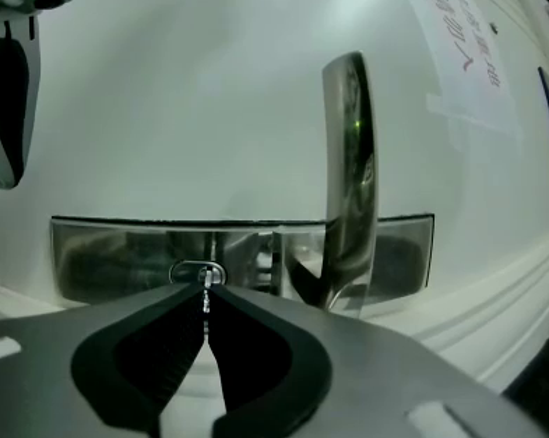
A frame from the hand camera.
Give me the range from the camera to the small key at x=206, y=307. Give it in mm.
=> 103 millimetres
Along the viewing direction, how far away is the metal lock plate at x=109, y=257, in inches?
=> 4.8 inches
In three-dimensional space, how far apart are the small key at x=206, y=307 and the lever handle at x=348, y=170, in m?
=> 0.095 metres
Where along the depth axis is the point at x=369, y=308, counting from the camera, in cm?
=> 17.5 centimetres
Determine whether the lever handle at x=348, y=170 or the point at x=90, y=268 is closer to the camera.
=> The lever handle at x=348, y=170
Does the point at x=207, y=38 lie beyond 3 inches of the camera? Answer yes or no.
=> Yes
